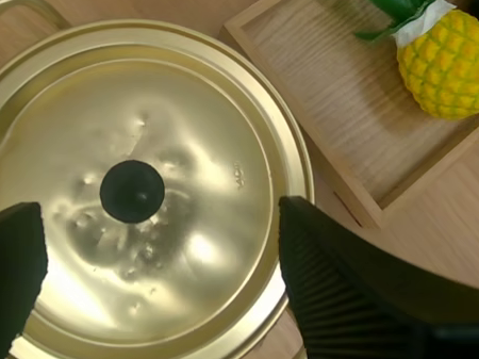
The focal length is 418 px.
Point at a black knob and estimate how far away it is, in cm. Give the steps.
Location: (131, 190)
Edges: (108, 214), (155, 168)
Apparent span = sqrt((155 - 108)**2 + (214 - 168)**2) = 66 px
True span ~ 2.8 cm
Distance = focal length * true span / apparent span = 418 * 2.8 / 66 = 17.7 cm
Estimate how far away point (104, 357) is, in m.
0.178
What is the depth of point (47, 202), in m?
0.184
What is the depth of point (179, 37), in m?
0.204
